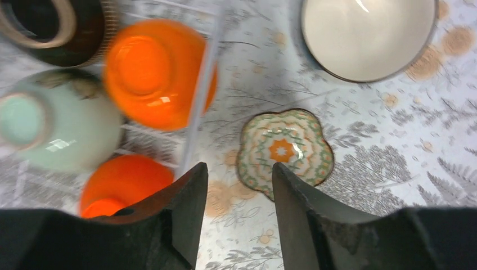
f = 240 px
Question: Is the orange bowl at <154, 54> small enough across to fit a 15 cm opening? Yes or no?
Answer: yes

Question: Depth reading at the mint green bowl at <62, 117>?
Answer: ~22.1 cm

